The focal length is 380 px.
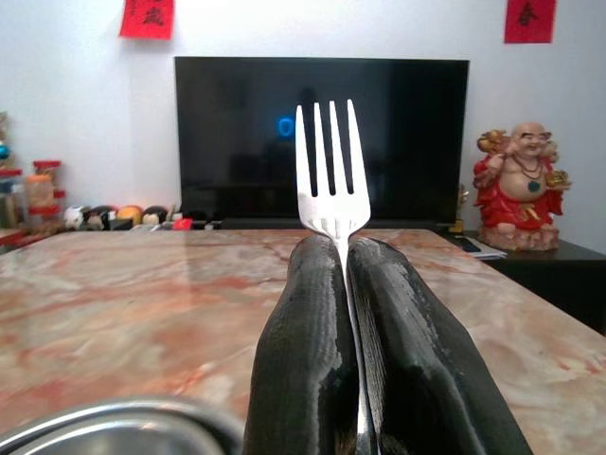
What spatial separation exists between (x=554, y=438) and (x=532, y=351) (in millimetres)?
126

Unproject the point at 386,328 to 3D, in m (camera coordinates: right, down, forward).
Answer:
(0.015, 0.018, 0.065)

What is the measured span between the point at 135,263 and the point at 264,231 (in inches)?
12.29

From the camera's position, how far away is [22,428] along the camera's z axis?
0.204 metres

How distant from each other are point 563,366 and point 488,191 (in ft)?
3.858

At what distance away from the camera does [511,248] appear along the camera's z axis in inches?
52.42

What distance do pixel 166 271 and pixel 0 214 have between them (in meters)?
1.100

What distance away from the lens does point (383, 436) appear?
6.7 cm

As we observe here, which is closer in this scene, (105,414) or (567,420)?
(105,414)

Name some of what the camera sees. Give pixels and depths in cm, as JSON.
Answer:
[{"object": "fork", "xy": [332, 210], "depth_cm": 11.9}]

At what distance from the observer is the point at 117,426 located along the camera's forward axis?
0.207m

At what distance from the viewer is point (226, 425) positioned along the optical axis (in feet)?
0.685

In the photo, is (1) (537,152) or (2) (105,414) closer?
(2) (105,414)

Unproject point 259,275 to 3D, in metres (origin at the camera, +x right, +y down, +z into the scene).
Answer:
(-0.064, 0.078, 0.584)

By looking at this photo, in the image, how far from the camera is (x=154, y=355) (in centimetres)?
36.3

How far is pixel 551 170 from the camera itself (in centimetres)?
138.3

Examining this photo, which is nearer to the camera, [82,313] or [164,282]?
[82,313]

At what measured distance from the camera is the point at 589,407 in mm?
295
